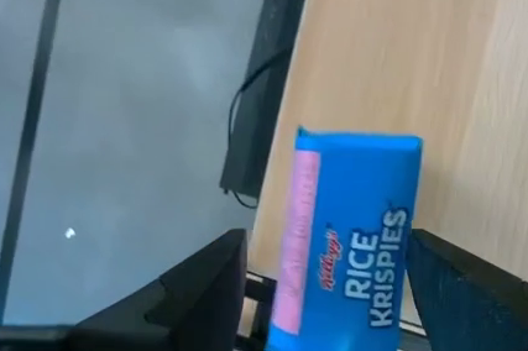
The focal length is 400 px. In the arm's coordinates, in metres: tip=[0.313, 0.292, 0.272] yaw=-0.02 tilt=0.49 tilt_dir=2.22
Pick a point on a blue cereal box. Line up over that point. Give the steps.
Blue cereal box: pixel (355, 177)
Spot straight below the gripper: (334, 247)
Gap right in the picture ≈ 0.007 m
Gap up in the picture ≈ 0.019 m
Picture right, in the arm's axes = (cos(yaw), sin(yaw)) = (cos(-0.02), sin(-0.02)) = (1.000, -0.020)
Picture up, in the arm's axes = (-sin(yaw), cos(yaw)) = (0.020, 1.000)
Move = gap right × picture right + gap up × picture up = 0.007 × (1.000, -0.020) + 0.019 × (0.020, 1.000) = (0.007, 0.019) m
Goal = tip + move = (0.313, 0.292) + (0.007, 0.019) = (0.320, 0.311) m
Length of the move = √(0.007² + 0.019²) = 0.02025 m
Lined up to begin with (within 0.02 m)? 0.02025 ≥ 0.02, so no
